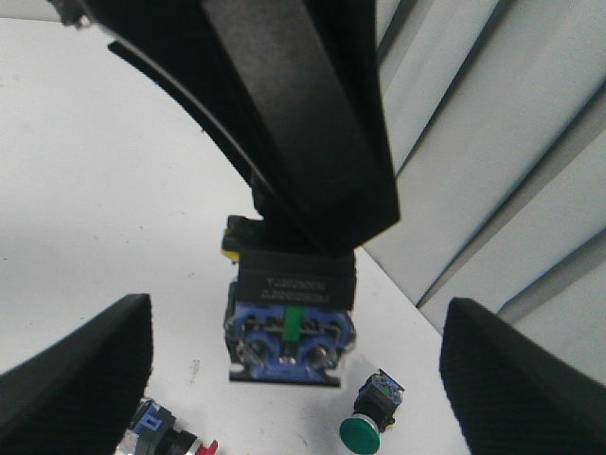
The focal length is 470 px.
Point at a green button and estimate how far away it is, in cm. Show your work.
Pixel: (358, 435)
Opposite edges: (340, 436), (379, 436)
Size in the image = 379 - 340 = 39 px
Physical size ~ 3.6 cm
Distance = focal length * physical size / size in the image = 470 * 3.6 / 39 = 43.4 cm
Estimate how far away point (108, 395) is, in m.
0.090
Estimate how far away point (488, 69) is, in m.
0.483
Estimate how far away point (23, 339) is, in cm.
36.9
